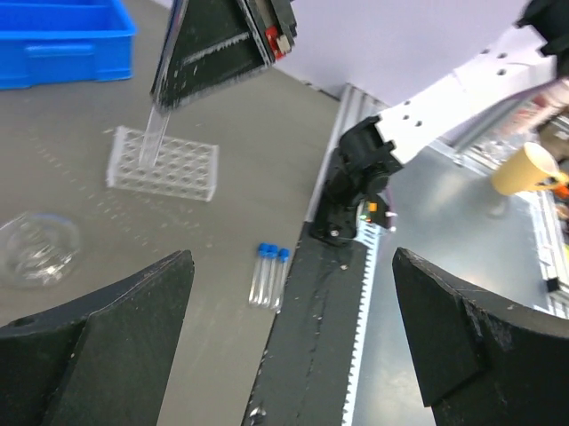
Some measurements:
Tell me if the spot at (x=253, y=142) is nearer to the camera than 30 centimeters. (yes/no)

No.

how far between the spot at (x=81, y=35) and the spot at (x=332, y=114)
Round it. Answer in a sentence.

From the spot at (x=81, y=35) to the spot at (x=332, y=114) it is 44 centimeters.

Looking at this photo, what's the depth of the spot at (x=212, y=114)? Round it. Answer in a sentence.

The estimated depth of the spot at (x=212, y=114) from the camera is 57 centimeters.

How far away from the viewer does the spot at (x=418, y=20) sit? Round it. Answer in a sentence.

The spot at (x=418, y=20) appears at a camera distance of 64 centimeters.

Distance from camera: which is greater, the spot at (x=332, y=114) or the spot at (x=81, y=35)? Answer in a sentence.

Of the spot at (x=332, y=114) and the spot at (x=81, y=35), the camera is farther from the spot at (x=332, y=114).

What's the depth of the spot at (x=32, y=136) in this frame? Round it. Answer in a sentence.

The spot at (x=32, y=136) appears at a camera distance of 44 centimeters.

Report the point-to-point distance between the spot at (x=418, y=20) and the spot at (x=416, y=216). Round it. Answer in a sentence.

The Euclidean distance from the spot at (x=418, y=20) to the spot at (x=416, y=216) measures 37 centimeters.

